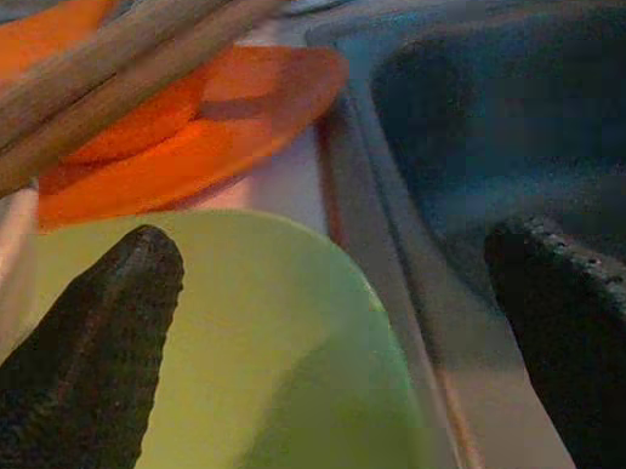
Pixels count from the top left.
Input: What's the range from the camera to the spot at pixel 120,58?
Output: 8.4 centimeters
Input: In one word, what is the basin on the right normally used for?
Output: Washing
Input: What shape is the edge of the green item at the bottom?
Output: Smoothly curved, like part of a circle.
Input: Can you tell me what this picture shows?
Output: A two-fingered gripper is held over a yellow-green plate beside a dark sink, with orange dishes and long brown wooden-looking sticks at the upper left.
